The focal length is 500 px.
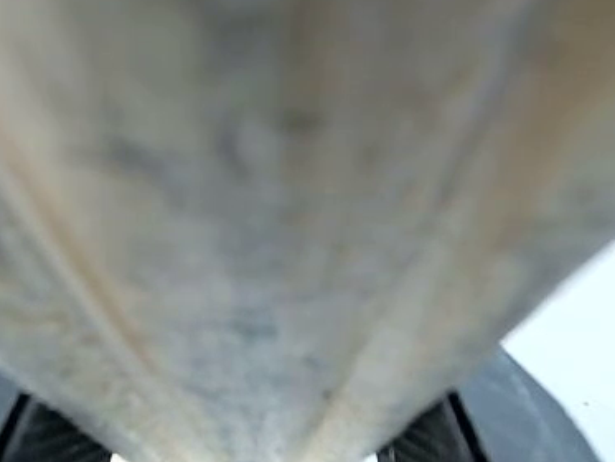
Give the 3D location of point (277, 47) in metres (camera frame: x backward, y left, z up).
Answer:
(-0.033, 0.002, 0.012)

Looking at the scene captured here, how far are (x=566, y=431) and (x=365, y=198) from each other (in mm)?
43

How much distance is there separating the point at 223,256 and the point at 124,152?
1.3 centimetres

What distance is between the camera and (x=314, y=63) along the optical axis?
0.03m

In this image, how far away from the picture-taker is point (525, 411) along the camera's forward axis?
64mm

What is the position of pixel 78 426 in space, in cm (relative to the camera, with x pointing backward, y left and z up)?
(-6.5, 3.1, -2.7)

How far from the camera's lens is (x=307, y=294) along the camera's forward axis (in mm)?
48

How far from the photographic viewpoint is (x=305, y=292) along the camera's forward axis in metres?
0.05

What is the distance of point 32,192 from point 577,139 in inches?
1.66

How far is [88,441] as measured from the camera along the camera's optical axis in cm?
7.0

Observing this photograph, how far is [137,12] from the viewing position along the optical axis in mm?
31

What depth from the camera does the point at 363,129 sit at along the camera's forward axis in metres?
0.04

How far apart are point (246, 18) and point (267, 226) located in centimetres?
1.6

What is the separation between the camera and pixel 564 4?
3.4 cm

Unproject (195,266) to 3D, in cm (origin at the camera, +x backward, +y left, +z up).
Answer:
(-4.4, 1.0, -0.3)

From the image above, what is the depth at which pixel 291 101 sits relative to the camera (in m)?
0.04

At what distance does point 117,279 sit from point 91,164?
0.042 feet

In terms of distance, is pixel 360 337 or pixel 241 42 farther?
pixel 360 337

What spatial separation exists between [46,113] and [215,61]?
0.01 meters
